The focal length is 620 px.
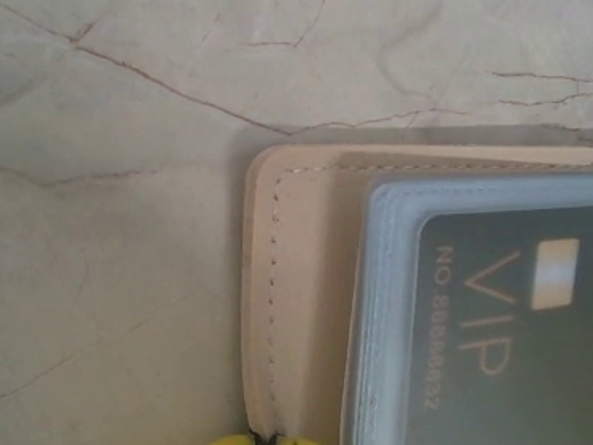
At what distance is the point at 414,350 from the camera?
98 millimetres

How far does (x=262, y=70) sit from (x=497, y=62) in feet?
0.130

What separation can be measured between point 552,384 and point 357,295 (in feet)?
0.141

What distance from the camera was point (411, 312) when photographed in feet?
0.318

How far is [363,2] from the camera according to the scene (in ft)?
0.291

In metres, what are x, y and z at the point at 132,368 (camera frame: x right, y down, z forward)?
(-0.023, 0.020, 0.084)

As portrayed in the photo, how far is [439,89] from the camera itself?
96 mm

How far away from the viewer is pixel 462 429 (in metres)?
0.104

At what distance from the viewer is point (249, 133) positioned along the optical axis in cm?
8.5

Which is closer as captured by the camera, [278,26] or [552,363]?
[278,26]

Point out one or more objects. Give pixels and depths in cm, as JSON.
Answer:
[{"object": "grey card", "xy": [511, 366], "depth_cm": 10.6}, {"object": "card holder", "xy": [297, 271], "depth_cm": 9.1}]

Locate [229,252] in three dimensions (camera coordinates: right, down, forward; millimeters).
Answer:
(-9, 4, 87)

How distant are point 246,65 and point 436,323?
0.049m

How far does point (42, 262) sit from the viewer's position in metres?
0.076

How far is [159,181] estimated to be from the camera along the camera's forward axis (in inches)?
3.19

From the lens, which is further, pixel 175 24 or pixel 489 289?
pixel 489 289

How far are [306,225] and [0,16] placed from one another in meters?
0.047
